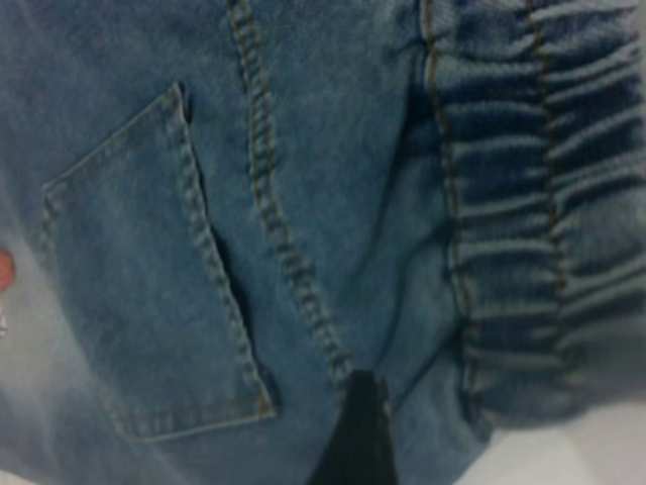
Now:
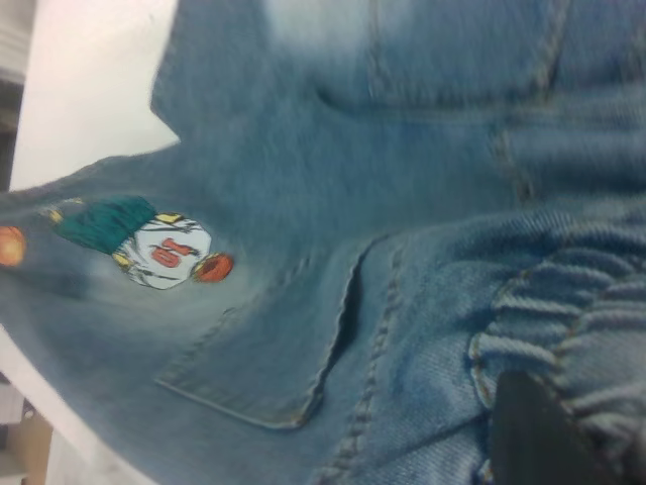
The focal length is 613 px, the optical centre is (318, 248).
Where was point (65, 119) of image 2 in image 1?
out of view
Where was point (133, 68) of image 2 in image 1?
out of view
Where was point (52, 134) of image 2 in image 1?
out of view
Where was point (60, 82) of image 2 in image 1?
out of view
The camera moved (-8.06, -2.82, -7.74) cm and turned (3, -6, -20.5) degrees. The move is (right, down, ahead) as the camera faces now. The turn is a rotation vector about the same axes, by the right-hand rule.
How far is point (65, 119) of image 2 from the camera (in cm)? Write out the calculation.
In image 1: out of view, so can't triangulate
Depth by eye: about 69.4 cm
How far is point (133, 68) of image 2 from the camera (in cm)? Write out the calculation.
In image 1: out of view, so can't triangulate
Depth by eye: about 57.3 cm
